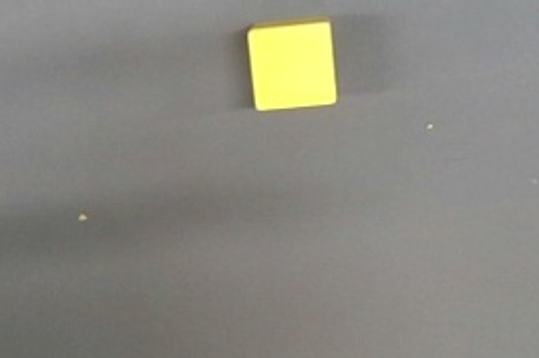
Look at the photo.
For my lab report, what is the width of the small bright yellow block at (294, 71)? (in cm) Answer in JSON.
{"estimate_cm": 4.8}
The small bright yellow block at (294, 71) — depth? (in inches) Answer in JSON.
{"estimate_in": 18.3}
